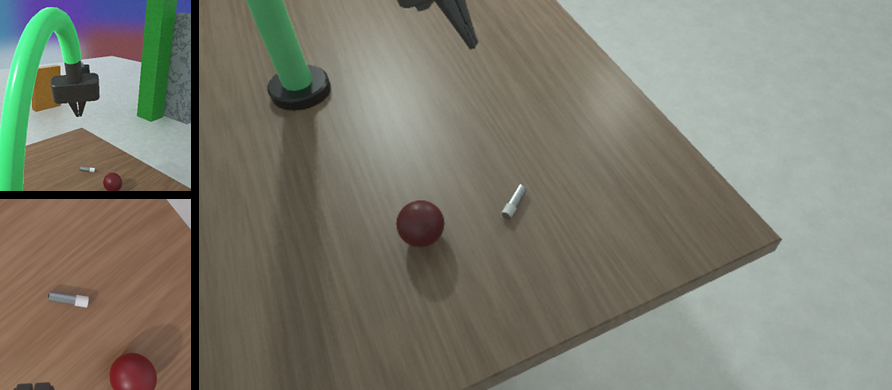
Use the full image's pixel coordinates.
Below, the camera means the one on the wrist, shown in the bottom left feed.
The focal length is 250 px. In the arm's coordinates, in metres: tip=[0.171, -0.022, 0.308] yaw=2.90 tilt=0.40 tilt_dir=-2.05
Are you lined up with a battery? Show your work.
Battery: pixel (68, 299)
Going straight down, the gripper lands at: (46, 334)
Offset right in the picture ~ 0.030 m
Offset up in the picture ~ 0.044 m
Picture right, in the arm's axes = (cos(yaw), sin(yaw)) = (cos(2.90), sin(2.90)) = (-0.971, 0.239)
Picture up, in the arm's axes = (-sin(yaw), cos(yaw)) = (-0.239, -0.971)
Move = offset right * picture right + offset up * picture up = 0.030 * (-0.971, 0.239) + 0.044 * (-0.239, -0.971) = (-0.040, -0.036) m
Target = tip + move = (0.171, -0.022) + (-0.040, -0.036) = (0.131, -0.058) m
Distance to move = sqrt((-0.040)**2 + (-0.036)**2) = 0.054 m
Lined up (within 0.02 m)? 0.054 >= 0.02, so no
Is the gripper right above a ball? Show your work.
Ball: pixel (133, 373)
Going straight down, the gripper lands at: (46, 334)
Offset right in the picture ~ 0.096 m
Offset up in the picture ~ -0.044 m
Picture right, in the arm's axes = (cos(yaw), sin(yaw)) = (cos(2.90), sin(2.90)) = (-0.971, 0.239)
Picture up, in the arm's axes = (-sin(yaw), cos(yaw)) = (-0.239, -0.971)
Move = offset right * picture right + offset up * picture up = 0.096 * (-0.971, 0.239) + (-0.044) * (-0.239, -0.971) = (-0.083, 0.066) m
Target = tip + move = (0.171, -0.022) + (-0.083, 0.066) = (0.088, 0.044) m
Distance to move = sqrt((-0.083)**2 + 0.066**2) = 0.106 m
Lined up (within 0.02 m)? 0.106 >= 0.02, so no
